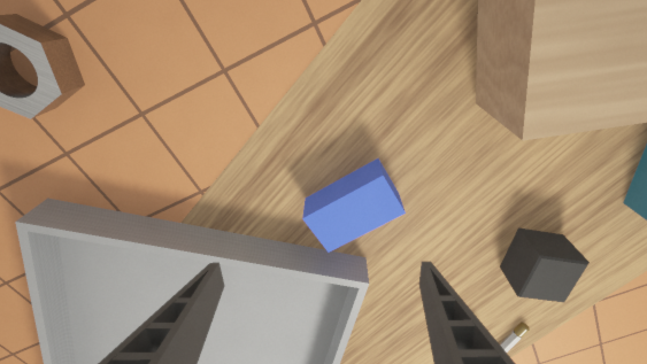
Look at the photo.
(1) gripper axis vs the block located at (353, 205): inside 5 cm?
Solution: Yes.
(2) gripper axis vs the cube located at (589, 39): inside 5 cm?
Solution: No.
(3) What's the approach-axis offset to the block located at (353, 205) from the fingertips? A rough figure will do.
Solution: 9 cm ahead.
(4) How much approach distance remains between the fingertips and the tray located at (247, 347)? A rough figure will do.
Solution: Roughly 11 cm ahead of the tips.
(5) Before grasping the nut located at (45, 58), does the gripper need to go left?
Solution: Yes.
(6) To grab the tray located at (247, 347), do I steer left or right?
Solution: I'd say left.
